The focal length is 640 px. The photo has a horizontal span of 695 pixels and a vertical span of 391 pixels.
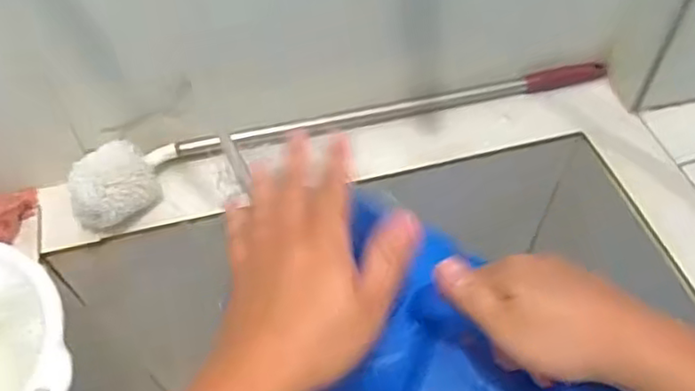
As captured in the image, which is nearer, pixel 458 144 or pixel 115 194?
pixel 115 194

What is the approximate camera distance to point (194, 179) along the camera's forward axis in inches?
26.19

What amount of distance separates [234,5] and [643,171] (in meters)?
0.45

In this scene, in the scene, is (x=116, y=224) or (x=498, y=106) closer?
(x=116, y=224)

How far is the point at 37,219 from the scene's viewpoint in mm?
652

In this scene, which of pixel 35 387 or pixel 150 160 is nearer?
pixel 35 387

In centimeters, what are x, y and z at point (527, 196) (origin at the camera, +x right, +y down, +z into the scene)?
(22.9, 0.2, 81.5)

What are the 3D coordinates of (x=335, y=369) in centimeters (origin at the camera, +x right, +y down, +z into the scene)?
(-0.7, 9.7, 35.6)

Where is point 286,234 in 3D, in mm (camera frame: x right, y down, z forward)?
(-37, 23, 388)

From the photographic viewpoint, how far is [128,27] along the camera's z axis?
1.914 feet

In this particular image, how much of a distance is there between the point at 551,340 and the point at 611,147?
15.11 inches

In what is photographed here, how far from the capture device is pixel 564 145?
768mm

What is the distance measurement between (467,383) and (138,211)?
362mm

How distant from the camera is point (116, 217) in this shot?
61.2cm

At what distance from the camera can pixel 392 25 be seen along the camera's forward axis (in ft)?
2.07

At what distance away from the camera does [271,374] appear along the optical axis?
0.34 metres

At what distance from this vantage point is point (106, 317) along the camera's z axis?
61.7 centimetres

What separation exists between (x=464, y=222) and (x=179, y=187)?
0.39 meters

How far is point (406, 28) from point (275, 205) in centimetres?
29.3

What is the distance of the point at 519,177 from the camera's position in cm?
81.6

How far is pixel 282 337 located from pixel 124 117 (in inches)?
14.59

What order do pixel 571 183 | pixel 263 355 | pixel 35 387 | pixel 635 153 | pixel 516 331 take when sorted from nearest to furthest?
1. pixel 263 355
2. pixel 516 331
3. pixel 35 387
4. pixel 635 153
5. pixel 571 183

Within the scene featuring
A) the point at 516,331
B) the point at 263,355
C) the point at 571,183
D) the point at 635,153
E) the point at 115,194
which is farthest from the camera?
the point at 571,183
